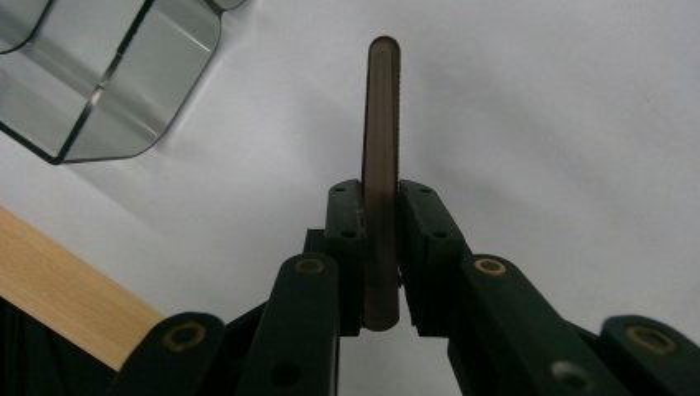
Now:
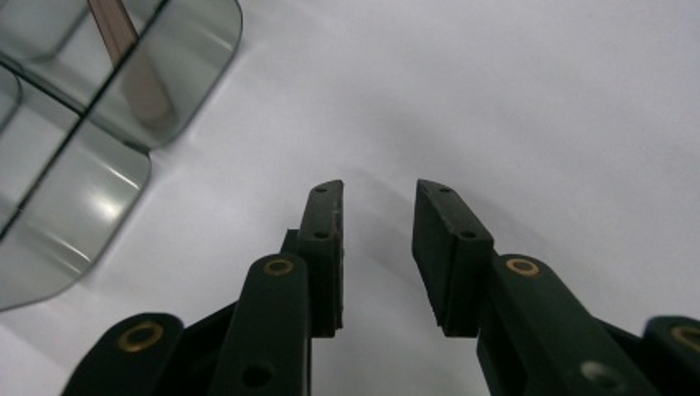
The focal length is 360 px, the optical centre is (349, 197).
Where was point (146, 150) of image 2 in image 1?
[218, 11]
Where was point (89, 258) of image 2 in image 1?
[162, 123]
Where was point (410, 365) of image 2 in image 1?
hidden
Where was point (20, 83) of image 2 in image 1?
out of view
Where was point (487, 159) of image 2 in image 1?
[571, 47]
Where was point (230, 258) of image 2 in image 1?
[298, 132]
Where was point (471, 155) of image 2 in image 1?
[554, 42]
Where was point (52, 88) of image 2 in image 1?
out of view
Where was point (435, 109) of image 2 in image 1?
out of view
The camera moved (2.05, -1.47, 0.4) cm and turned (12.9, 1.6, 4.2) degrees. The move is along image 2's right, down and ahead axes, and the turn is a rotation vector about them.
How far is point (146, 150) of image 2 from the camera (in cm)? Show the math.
In image 1: (218, 11)
Lens distortion: small
With the camera's turn undone = (218, 11) rotated by (-12.9, -1.6, -4.2) degrees = (208, 112)
Parallax in x = 208 - 146 = 62 px
Pixels from centre = 208 - 349 = -141 px
Depth = (focal length * move right - pixels from centre * move ahead) / parallax = (360 * 2.05 - (-141) * 0.4) / 62 = (738 - (-56.4)) / 62 = 794.4 / 62 = 12.8 cm
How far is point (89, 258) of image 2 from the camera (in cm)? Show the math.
In image 1: (162, 123)
Lens distortion: small
With the camera's turn undone = (162, 123) rotated by (-12.9, -1.6, -4.2) degrees = (150, 219)
Parallax in x = 150 - 89 = 61 px
Pixels from centre = 150 - 349 = -199 px
Depth = (focal length * move right - pixels from centre * move ahead) / parallax = (360 * 2.05 - (-199) * 0.4) / 61 = (738 - (-79.6)) / 61 = 817.6 / 61 = 13.4 cm
